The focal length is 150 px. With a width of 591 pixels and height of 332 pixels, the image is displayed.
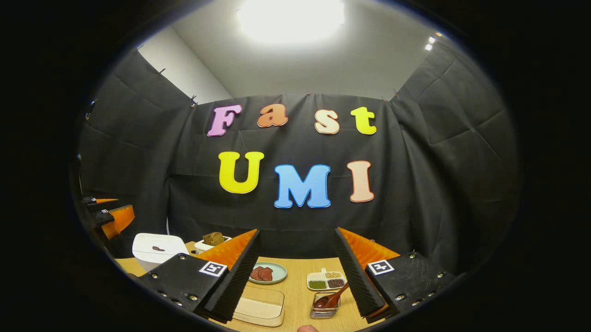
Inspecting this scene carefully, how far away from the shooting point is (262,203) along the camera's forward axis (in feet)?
2.978

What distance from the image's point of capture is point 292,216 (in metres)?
0.882

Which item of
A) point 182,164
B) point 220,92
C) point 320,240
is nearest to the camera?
point 320,240

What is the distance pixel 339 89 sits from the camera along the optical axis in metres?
2.225

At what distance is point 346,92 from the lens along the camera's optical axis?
2.268m

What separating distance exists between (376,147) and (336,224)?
698mm

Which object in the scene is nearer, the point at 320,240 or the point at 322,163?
the point at 320,240

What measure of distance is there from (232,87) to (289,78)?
1.144 meters

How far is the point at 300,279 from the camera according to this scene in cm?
46.9

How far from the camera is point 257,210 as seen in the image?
2.934ft

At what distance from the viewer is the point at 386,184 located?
904 millimetres

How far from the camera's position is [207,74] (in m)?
1.748

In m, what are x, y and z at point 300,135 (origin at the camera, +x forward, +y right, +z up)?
(1.043, 0.031, 0.262)

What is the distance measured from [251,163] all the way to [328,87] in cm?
220.6

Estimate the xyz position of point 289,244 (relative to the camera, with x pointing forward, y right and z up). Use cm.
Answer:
(82.9, -4.2, -54.6)

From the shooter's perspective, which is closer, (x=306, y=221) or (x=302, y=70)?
(x=306, y=221)

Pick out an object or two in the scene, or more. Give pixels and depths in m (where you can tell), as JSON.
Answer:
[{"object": "round pale-green plate", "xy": [280, 274], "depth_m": 0.506}, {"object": "white four-compartment dish", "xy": [323, 279], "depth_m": 0.449}, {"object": "metallic sheen", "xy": [322, 314]}]

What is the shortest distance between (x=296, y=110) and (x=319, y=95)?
321 millimetres
